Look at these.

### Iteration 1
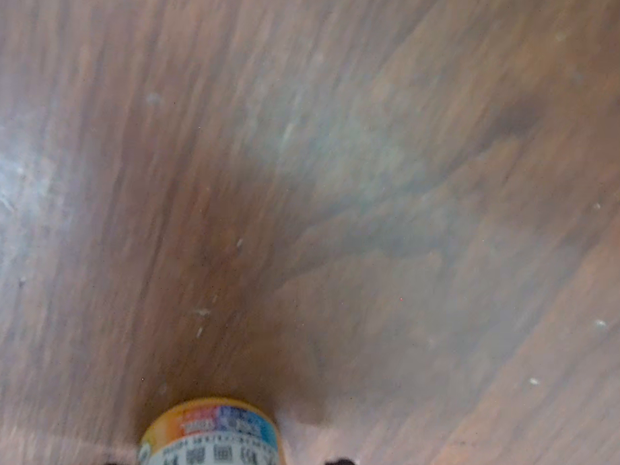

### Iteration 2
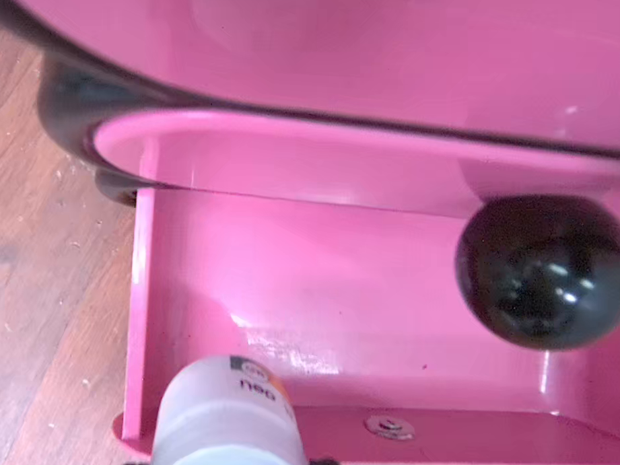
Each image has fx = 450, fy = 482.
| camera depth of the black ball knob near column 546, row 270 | 88 mm |
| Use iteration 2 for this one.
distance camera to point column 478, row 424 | 181 mm |
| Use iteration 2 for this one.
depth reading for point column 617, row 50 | 49 mm |
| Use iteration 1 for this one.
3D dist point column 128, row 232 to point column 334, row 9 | 50 mm |
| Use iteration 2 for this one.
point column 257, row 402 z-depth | 94 mm |
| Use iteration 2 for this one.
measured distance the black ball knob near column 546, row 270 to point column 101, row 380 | 147 mm |
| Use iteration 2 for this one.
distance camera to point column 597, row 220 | 90 mm |
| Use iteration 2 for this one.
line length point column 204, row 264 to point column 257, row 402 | 70 mm |
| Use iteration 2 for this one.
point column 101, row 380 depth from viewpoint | 160 mm |
